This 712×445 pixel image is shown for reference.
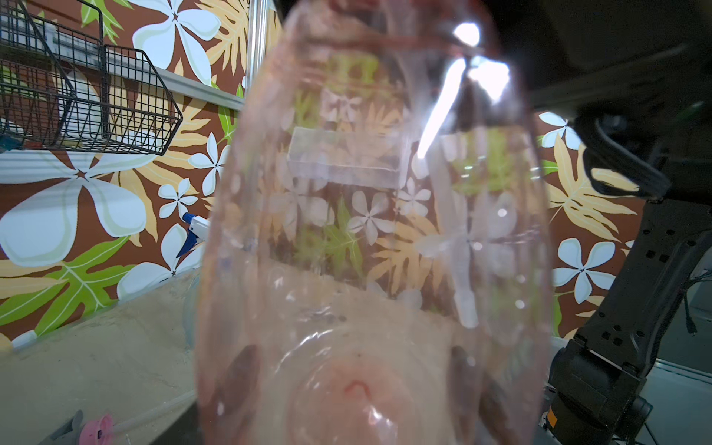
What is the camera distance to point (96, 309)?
0.455m

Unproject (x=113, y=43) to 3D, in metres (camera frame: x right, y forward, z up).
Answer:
(-0.381, 0.393, 0.261)

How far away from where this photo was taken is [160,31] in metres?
0.449

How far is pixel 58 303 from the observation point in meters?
0.402

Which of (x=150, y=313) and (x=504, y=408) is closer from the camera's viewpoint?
(x=504, y=408)

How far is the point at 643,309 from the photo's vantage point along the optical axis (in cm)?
29.5

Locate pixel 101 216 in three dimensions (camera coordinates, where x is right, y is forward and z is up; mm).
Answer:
(-441, 432, 7)

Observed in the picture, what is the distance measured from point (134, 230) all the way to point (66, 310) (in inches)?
5.96

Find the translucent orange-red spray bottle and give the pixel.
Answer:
(366, 231)

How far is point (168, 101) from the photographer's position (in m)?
0.491

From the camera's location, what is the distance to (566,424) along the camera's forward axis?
0.339 meters

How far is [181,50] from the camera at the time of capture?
1.619 feet

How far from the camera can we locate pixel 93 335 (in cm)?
38.3

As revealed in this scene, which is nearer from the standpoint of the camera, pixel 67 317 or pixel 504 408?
pixel 504 408

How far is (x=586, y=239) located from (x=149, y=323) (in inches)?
34.84

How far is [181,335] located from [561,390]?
0.577 m

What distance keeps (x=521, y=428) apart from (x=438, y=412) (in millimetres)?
27

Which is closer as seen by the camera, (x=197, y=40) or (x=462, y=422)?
(x=462, y=422)
